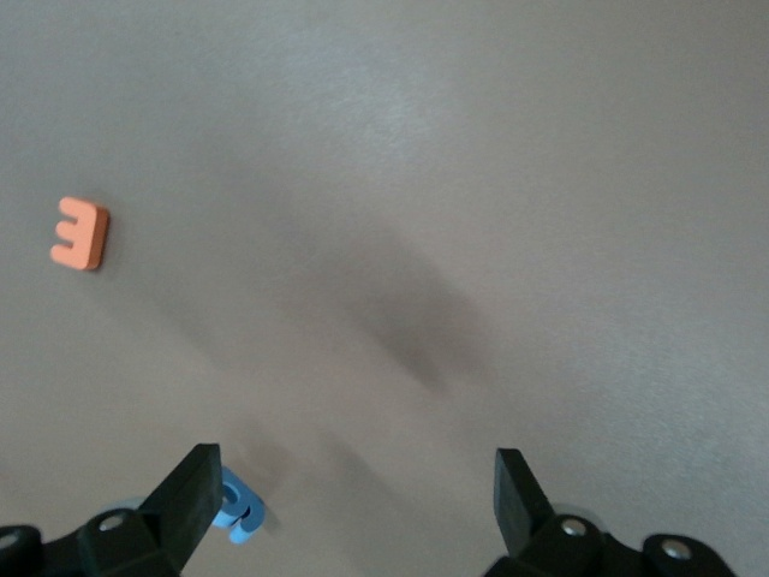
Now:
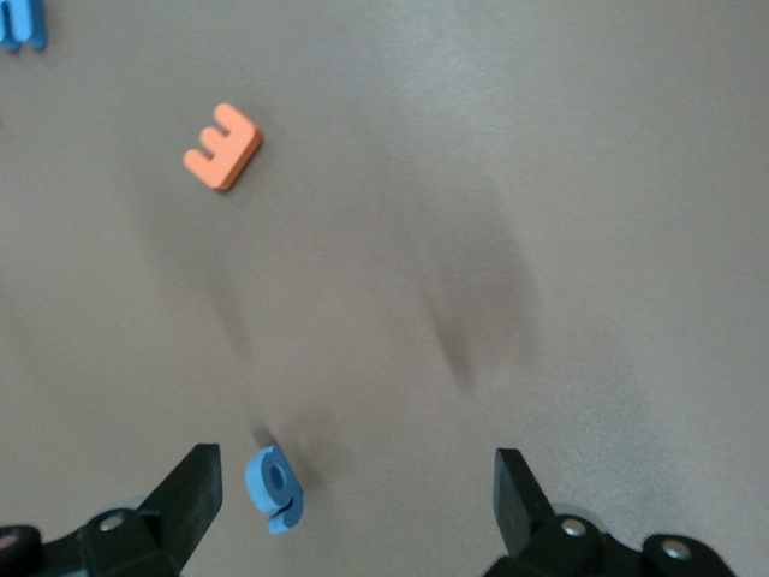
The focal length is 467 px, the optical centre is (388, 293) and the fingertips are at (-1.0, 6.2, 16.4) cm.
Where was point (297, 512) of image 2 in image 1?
[257, 519]
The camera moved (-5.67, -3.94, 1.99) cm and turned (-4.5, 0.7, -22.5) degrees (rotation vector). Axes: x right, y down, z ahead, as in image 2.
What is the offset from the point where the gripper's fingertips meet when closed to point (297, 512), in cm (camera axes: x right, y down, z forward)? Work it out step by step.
In image 1: (257, 519)
Lens distortion: small
With the camera's turn undone = (257, 519) rotated by (4.5, -0.7, 22.5) degrees = (187, 411)
Parallax in x = 187 - 297 = -110 px
Pixels from centre = 187 - 388 = -201 px
Depth = (focal length * move right - pixels from centre * move ahead) / parallax = (467 * (-5.67) - (-201) * 1.99) / (-110) = (-2647.89 - (-399.99)) / (-110) = -2247.9 / (-110) = 20.4 cm
Right of the camera = (x - centre x) * depth / focal length = (297 - 388) * 20.4 / 467 = -4.0 cm
Down from the camera = (y - centre y) * depth / focal length = (512 - 293) * 20.4 / 467 = 9.6 cm
Offset = (right, down, depth) - fingertips = (-4.0, 9.6, 20.4) - (-1.0, 6.2, 16.4) = (-3.0, 3.4, 4.0) cm
Between the fingers? no
